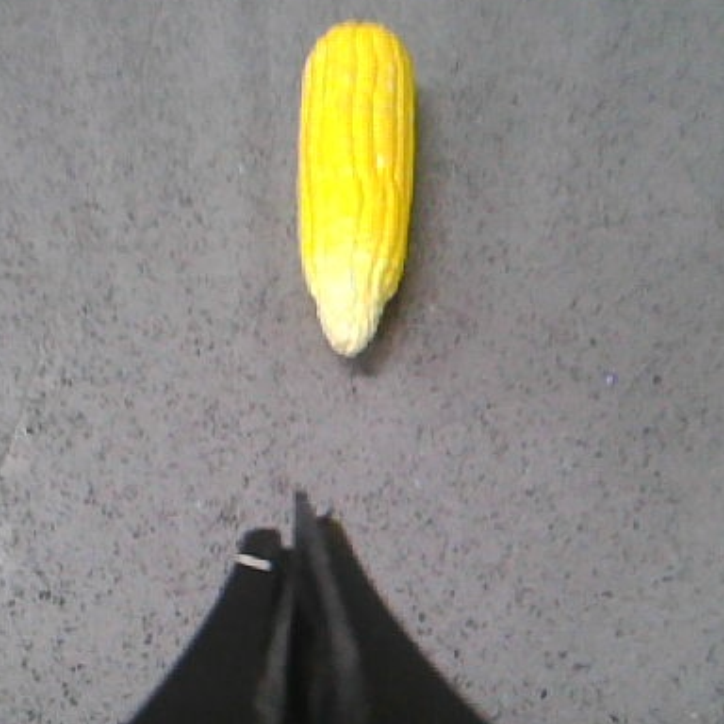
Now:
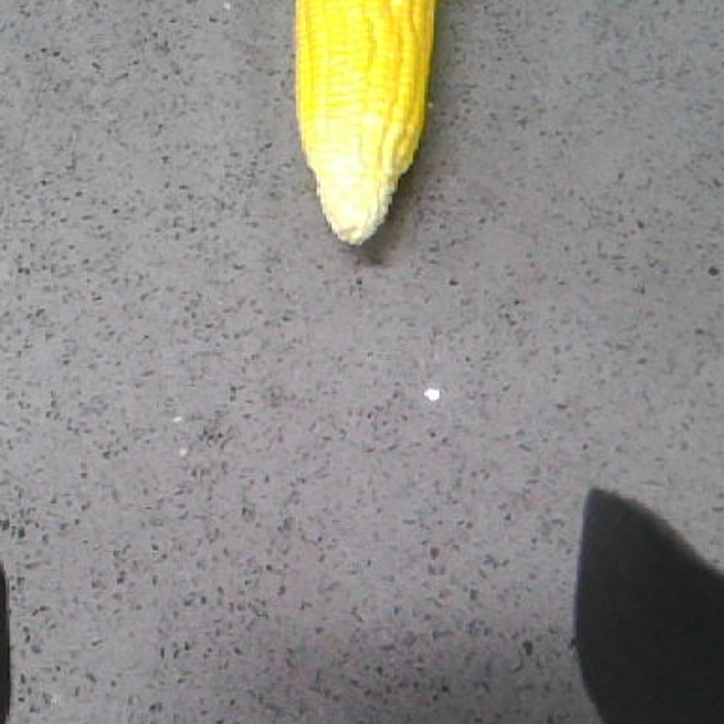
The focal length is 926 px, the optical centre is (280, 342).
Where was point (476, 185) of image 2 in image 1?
[452, 310]
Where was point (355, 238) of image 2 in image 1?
[349, 351]
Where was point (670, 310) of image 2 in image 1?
[620, 412]
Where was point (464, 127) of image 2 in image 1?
[441, 263]
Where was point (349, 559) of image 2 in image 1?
hidden
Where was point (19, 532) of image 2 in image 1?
[60, 601]
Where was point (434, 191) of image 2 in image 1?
[417, 315]
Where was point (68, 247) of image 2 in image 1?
[105, 362]
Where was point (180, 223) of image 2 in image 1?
[200, 342]
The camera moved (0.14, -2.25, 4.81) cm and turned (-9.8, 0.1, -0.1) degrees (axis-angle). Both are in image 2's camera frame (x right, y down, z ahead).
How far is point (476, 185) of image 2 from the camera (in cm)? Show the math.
Match in image 1: (452, 310)
Lens distortion: small
Corrected for the turn = (452, 310) rotated by (9.8, -0.1, 0.1) degrees = (454, 149)
Shift in y = 149 - 185 = -36 px
Pixels from centre = 149 - 342 = -193 px
Depth = (focal length * move down - pixels from centre * move ahead) / shift = (926 * (-2.25) - (-193) * 4.81) / (-36) = (-2083.5 - (-928.33)) / (-36) = -1155.17 / (-36) = 32.1 cm
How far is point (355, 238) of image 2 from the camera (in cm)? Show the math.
Match in image 1: (349, 351)
Lens distortion: small
Corrected for the turn = (349, 351) rotated by (9.8, -0.1, 0.1) degrees = (348, 191)
Shift in y = 191 - 238 = -47 px
Pixels from centre = 191 - 342 = -151 px
Depth = (focal length * move down - pixels from centre * move ahead) / shift = (926 * (-2.25) - (-151) * 4.81) / (-47) = (-2083.5 - (-726.31)) / (-47) = -1357.19 / (-47) = 28.9 cm
